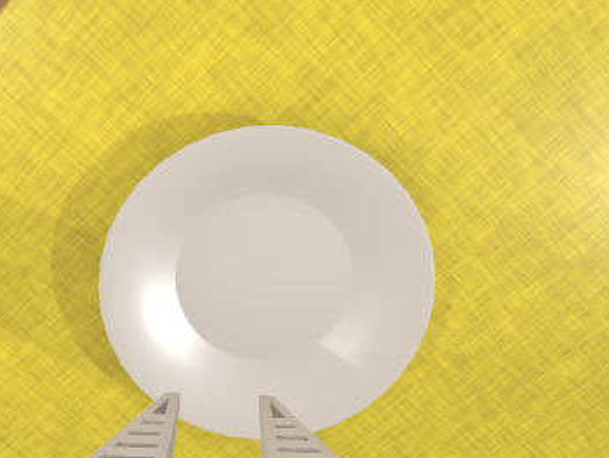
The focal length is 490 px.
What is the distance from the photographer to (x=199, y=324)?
283 mm

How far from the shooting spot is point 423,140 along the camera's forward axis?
0.913ft

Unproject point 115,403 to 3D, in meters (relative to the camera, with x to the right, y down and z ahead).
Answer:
(-0.118, 0.107, 0.293)

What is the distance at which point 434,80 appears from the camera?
0.270 meters

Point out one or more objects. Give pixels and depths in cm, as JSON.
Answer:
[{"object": "plate", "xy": [267, 279], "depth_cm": 28.2}]

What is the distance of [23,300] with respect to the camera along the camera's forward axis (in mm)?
265

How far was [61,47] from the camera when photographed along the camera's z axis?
0.760 feet

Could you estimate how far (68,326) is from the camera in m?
0.274

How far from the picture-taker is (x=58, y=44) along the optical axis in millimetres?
231

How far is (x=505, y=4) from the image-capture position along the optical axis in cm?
26.5

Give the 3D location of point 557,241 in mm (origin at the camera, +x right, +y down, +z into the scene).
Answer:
(140, 6, 309)
